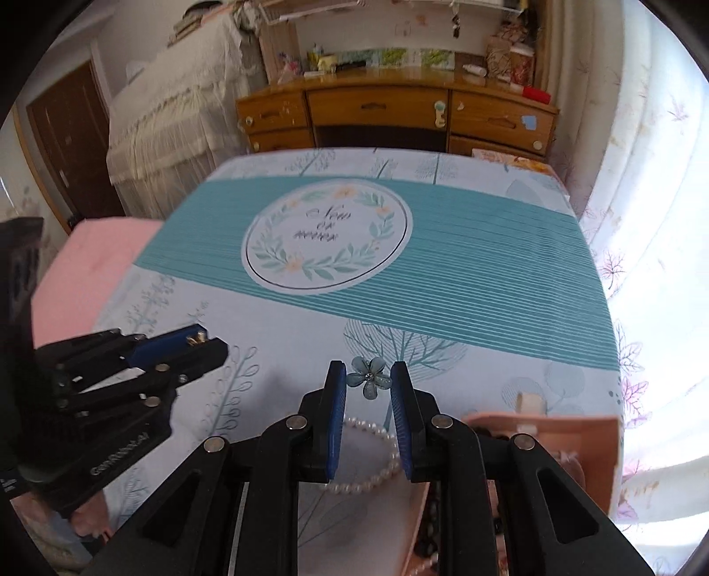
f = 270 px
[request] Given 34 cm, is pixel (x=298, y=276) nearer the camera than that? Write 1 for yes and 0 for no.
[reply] 1
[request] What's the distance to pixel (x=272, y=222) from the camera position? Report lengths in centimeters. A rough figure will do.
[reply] Approx. 32 cm
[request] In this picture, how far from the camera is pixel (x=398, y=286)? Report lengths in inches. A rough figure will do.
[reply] Approx. 10 in
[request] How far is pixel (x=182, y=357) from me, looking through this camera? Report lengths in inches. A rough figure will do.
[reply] Approx. 5 in
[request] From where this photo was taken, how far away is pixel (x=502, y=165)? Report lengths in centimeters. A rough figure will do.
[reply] Approx. 37 cm
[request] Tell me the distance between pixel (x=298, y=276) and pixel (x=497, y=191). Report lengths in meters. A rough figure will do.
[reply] Approx. 0.29 m
